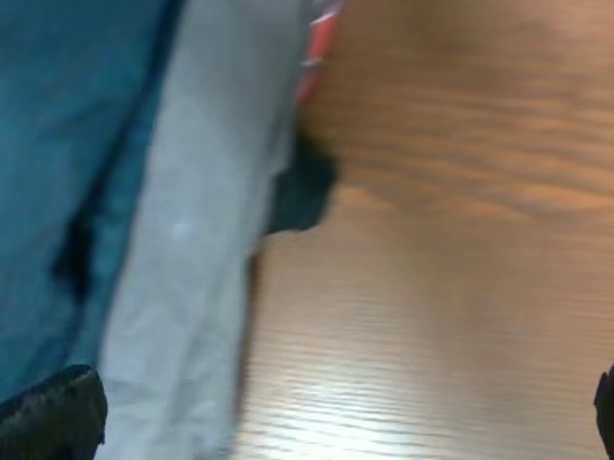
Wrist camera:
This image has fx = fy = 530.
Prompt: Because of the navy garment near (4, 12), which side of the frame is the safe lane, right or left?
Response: right

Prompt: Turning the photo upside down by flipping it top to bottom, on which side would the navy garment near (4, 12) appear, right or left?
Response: left

